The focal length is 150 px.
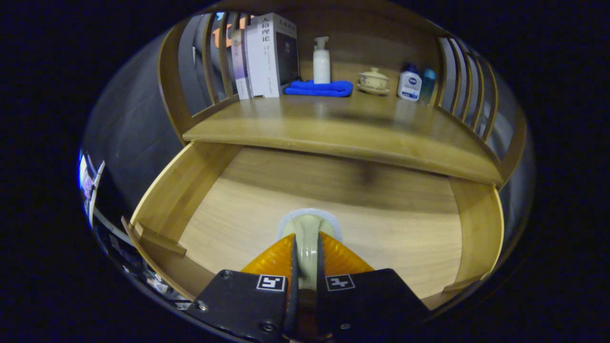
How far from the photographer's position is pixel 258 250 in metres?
0.173

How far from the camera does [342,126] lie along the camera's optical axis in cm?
16.3

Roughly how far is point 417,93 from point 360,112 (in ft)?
0.936

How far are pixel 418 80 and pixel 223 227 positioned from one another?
58.3 cm

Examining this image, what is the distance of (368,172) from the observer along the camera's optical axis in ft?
0.885

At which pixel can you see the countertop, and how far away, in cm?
(333,128), 15.9 cm

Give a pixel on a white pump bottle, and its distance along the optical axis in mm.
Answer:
[321,62], 286 mm

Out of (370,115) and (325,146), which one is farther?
(370,115)

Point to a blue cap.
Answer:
(411,68)

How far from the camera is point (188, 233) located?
0.180 m

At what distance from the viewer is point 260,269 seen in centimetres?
7.6

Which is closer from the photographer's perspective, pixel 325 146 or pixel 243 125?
pixel 325 146

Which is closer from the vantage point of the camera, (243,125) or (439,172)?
(439,172)

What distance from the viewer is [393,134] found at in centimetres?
15.0

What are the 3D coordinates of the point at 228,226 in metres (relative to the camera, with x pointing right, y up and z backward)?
(-0.123, -0.093, -0.199)

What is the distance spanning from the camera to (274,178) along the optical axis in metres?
0.270

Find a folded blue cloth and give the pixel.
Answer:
(318, 88)

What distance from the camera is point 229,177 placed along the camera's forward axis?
275 millimetres

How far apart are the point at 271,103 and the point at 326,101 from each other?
10.3 cm

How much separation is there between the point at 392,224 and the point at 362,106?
0.220 m

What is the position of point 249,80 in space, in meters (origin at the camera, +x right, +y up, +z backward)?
(-0.135, 0.239, -0.260)

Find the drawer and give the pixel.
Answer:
(191, 190)

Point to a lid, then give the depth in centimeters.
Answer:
(374,73), 26.8 centimeters
